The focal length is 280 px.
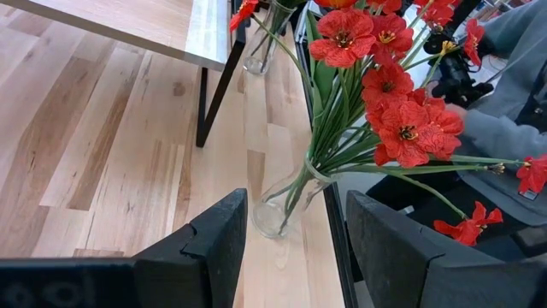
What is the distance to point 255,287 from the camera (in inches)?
12.78

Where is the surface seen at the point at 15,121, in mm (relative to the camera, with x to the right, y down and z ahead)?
(-299, -40, 315)

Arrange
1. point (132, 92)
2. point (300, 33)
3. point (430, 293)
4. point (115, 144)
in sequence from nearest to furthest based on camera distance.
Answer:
point (430, 293), point (115, 144), point (132, 92), point (300, 33)

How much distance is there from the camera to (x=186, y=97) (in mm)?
450

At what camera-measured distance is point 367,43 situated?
0.158 meters

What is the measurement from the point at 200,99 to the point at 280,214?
0.770 feet

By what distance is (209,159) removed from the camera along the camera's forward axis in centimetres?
40.0

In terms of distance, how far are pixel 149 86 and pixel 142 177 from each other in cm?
16.3

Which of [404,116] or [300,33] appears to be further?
[300,33]

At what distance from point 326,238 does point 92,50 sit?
0.455 metres

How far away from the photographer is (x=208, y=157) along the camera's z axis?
401 mm

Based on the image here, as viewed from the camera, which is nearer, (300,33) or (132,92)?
(132,92)

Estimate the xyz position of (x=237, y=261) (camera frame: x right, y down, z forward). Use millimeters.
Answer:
(-12, 33, 87)

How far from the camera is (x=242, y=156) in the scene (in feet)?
1.412

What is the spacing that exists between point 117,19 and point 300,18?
21.50 inches

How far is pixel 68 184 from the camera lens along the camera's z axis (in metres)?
0.301

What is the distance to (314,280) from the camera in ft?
1.188
